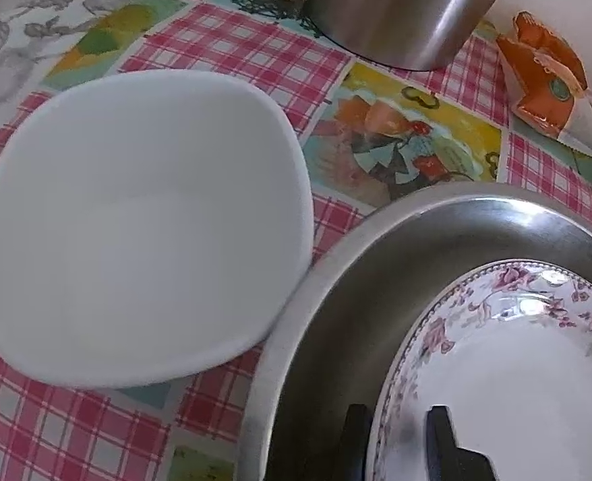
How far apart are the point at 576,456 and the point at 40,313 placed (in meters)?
0.218

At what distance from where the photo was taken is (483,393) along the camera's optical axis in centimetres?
13.2

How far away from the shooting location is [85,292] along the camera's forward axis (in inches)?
6.35

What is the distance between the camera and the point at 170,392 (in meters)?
0.152

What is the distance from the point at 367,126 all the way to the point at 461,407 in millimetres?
166

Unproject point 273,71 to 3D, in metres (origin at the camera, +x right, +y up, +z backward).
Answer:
(-0.018, 0.103, -0.240)

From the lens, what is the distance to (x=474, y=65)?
0.992 ft

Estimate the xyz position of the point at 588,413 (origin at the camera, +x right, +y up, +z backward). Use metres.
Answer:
(0.130, -0.076, -0.140)

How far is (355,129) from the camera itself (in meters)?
0.231

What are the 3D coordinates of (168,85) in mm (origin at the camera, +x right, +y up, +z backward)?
(-50, 59, -144)

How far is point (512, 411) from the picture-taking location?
13.2cm

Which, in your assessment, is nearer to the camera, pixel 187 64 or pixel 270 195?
pixel 270 195

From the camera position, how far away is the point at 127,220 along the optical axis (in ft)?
0.582

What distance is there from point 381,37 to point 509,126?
11.3 centimetres

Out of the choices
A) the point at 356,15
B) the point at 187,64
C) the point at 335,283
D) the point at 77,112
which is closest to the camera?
the point at 335,283

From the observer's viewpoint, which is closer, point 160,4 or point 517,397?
point 517,397

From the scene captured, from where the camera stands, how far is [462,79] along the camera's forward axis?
287 millimetres

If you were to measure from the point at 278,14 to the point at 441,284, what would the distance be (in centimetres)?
24.2

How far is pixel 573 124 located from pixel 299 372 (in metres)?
0.280

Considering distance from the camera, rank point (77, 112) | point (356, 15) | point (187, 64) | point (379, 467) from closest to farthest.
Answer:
point (379, 467)
point (77, 112)
point (187, 64)
point (356, 15)

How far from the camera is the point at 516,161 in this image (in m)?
0.251

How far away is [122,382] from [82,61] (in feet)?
0.715

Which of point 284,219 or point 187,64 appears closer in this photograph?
point 284,219
